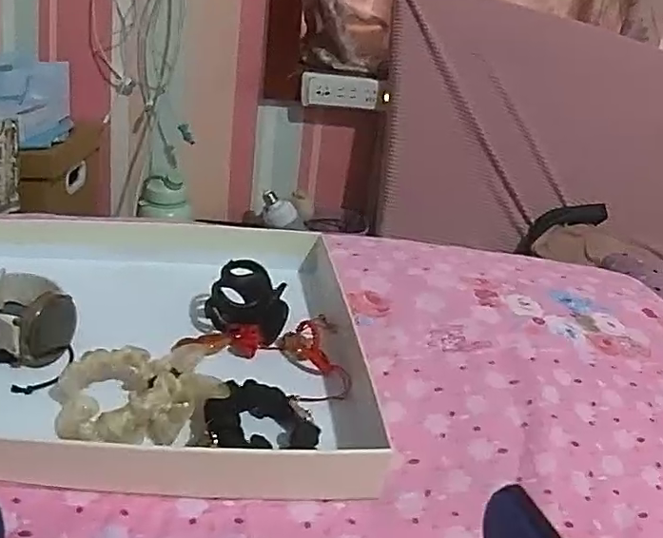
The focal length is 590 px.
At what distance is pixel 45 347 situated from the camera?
30.8 centimetres

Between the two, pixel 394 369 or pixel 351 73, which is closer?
pixel 394 369

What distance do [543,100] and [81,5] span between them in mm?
898

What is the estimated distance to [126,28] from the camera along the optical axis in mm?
1001

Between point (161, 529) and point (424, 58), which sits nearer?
point (161, 529)

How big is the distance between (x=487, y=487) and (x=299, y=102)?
37.28 inches

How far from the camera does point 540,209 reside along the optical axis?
111.0cm

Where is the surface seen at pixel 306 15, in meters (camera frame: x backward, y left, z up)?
(-1.027, 0.033, 0.475)

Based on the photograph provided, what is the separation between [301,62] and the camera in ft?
3.535

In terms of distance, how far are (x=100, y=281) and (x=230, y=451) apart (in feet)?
0.729

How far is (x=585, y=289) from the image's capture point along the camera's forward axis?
52.5 cm

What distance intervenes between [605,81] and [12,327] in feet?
3.810

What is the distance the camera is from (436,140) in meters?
1.039

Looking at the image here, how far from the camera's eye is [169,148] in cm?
110.2

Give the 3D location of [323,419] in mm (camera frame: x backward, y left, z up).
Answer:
(-315, 3, -82)

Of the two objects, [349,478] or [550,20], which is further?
[550,20]

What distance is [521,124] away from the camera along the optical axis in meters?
1.058

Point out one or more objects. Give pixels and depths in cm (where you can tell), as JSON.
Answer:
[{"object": "shallow white tray", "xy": [87, 470], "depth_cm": 23.3}, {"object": "black scrunchie", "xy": [259, 422]}, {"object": "pink bedspread", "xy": [524, 455], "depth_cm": 30.4}, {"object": "pink headboard", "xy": [619, 123], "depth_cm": 109.4}, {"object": "cream scrunchie", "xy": [125, 398]}, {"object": "red cord charm", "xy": [290, 343]}]
